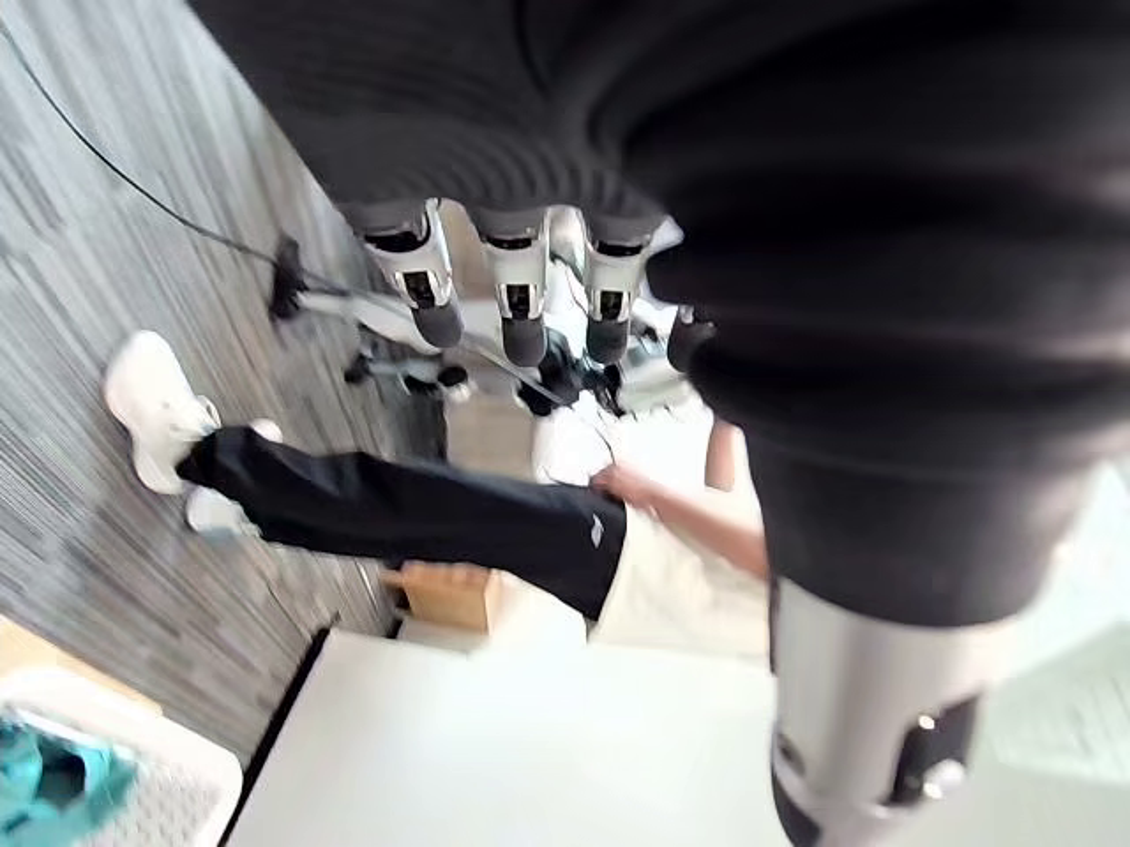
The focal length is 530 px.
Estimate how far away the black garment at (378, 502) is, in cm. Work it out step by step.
Real span ~ 74.8 cm
Opposite edges: (187, 457), (616, 560)
Span in the image = sqrt((616 - 187)**2 + (560 - 457)**2) = 441 px
Depth = focal length * real span / span in the image = 530 * 74.8 / 441 = 89.9 cm
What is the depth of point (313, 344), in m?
1.32
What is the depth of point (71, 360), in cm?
78.9
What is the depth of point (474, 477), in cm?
85.1
